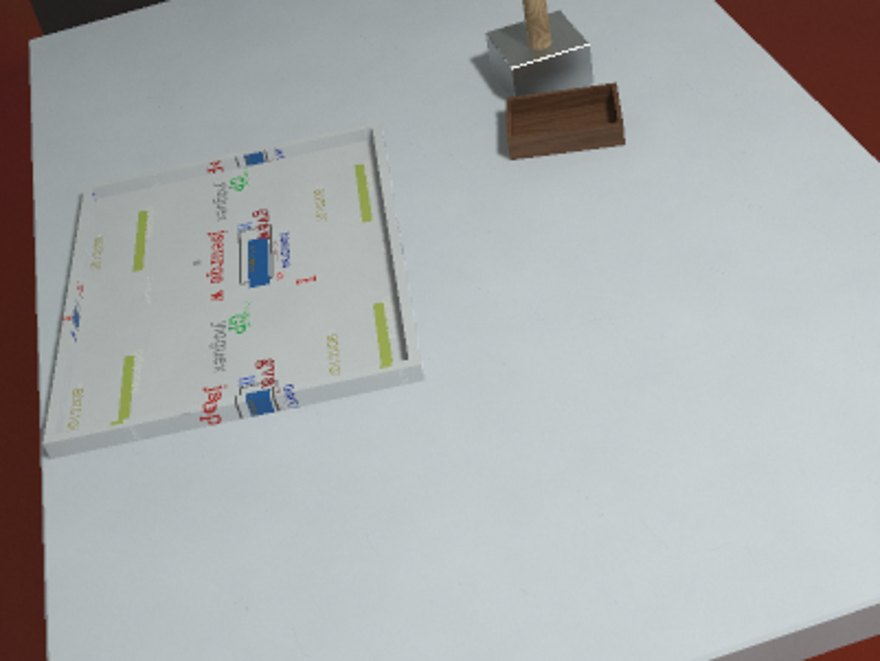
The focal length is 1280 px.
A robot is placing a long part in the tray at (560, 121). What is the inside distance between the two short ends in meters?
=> 0.077
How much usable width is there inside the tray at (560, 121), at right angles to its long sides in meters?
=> 0.050
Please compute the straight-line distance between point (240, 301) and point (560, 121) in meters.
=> 0.281
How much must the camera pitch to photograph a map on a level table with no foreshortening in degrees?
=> 49
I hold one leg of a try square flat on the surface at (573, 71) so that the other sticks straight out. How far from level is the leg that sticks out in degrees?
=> 0
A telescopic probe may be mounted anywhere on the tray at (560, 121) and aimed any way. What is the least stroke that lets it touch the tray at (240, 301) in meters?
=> 0.089
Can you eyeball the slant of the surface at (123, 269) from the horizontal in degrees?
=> 0
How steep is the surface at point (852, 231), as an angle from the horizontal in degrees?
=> 0
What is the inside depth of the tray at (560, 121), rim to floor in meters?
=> 0.014
